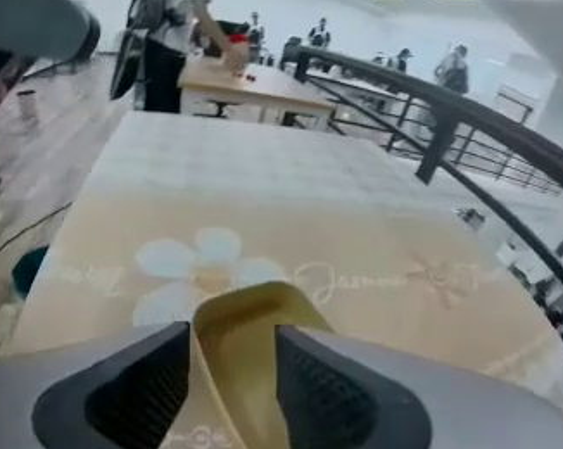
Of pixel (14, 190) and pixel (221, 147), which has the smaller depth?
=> Pixel (221, 147).
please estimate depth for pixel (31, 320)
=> 0.172 m.
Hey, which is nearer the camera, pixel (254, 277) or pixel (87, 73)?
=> Pixel (254, 277).
